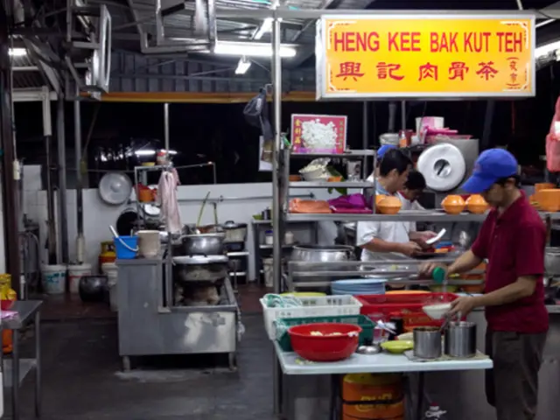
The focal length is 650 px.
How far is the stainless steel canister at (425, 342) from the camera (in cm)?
293.8
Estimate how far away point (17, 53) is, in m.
8.523
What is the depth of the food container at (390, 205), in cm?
427.7
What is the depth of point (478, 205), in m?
4.309
